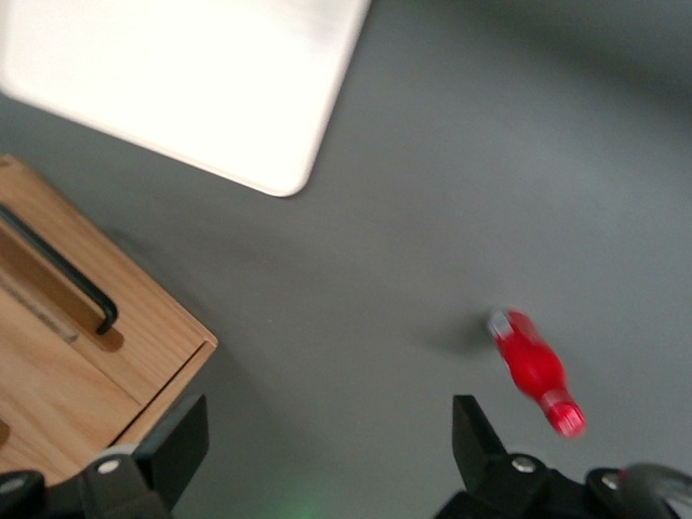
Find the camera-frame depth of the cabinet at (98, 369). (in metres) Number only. 0.40
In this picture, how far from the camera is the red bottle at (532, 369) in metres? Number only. 0.40
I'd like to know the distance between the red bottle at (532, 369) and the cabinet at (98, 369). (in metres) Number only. 0.42
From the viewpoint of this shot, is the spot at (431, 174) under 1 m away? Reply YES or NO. YES
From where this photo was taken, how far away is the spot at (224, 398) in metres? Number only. 0.59
